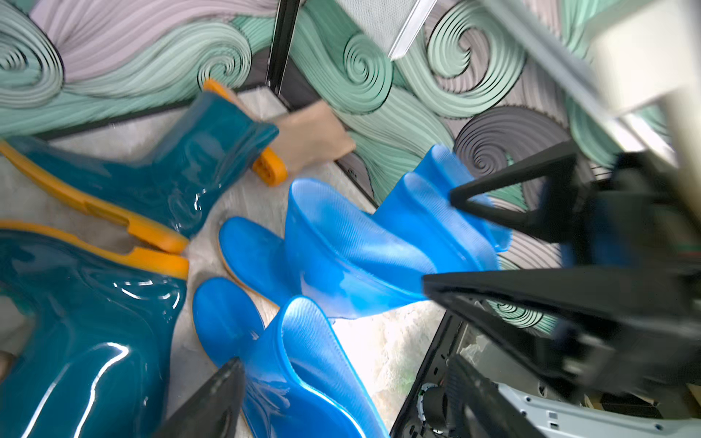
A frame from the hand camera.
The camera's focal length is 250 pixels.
If the blue boot at (315, 402) were moved to the other side of the back teal boot at (84, 385), which way would it travel in the picture, left or right?
left
Scanning the image like a line of Arabic text, which would you come to first, the blue boot at (315, 402) or the back teal boot at (84, 385)?
the blue boot
With only the camera's flash as light, would the blue boot at (315, 402) receive more flash light than the back teal boot at (84, 385)?
yes
